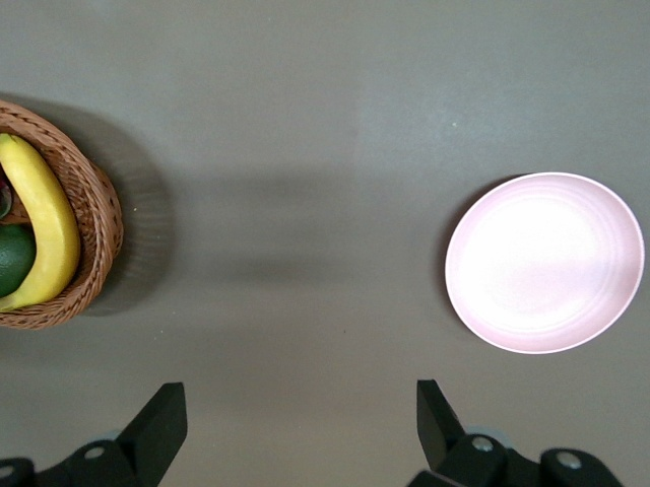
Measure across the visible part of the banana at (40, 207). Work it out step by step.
Actual size ≈ 16.3 cm
Edge pixels: (40, 155), (40, 302)
Apparent size = 302 - 155 = 147 px
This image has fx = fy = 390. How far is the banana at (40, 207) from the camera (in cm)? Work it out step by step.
Distance = focal length * actual size / apparent size = 390 * 16.3 / 147 = 43.2 cm
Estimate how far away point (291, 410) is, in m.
0.504
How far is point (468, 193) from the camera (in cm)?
42.4
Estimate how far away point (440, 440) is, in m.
0.116
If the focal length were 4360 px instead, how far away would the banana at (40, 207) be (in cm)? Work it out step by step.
Distance = focal length * actual size / apparent size = 4360 * 16.3 / 147 = 483.5 cm
